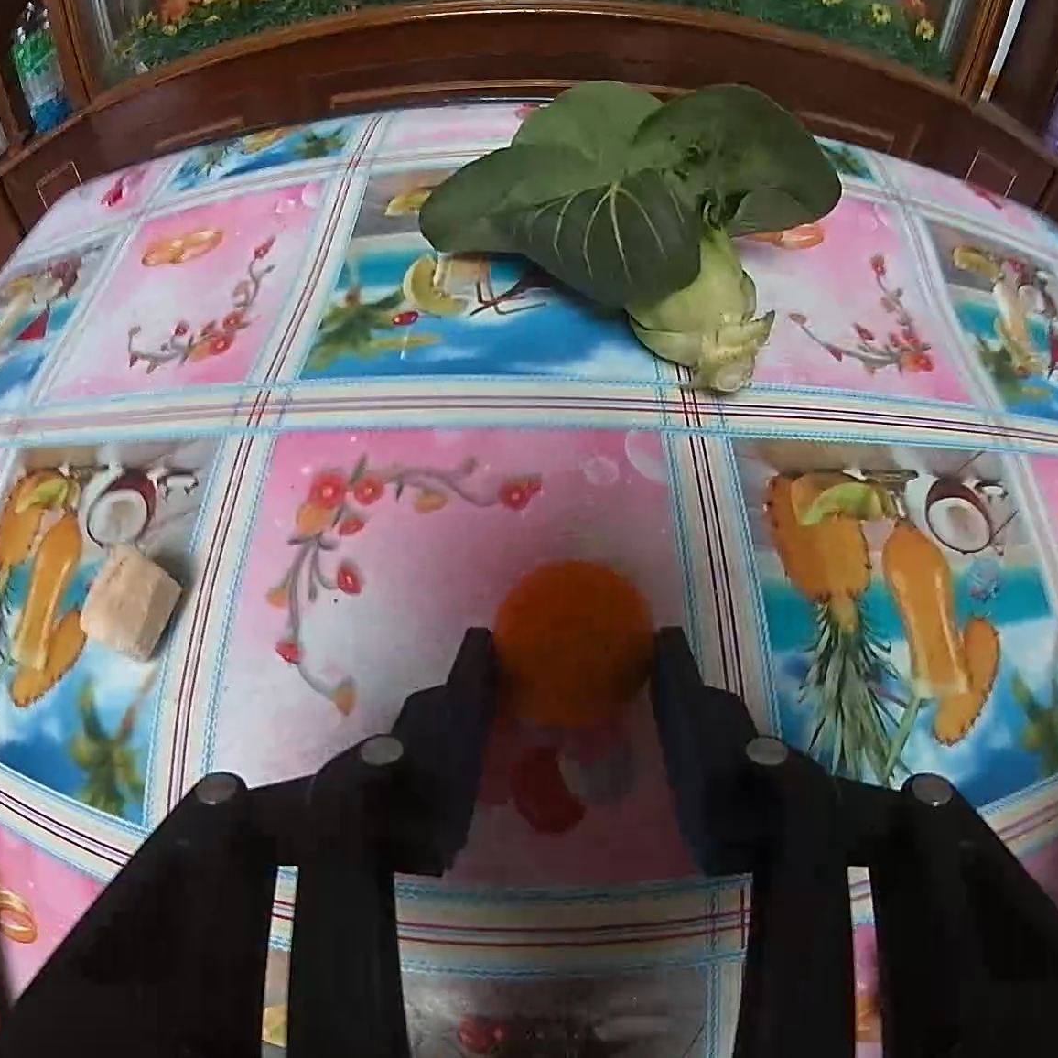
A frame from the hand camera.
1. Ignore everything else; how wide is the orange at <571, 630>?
3.2 centimetres
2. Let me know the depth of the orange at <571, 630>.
10.6 centimetres
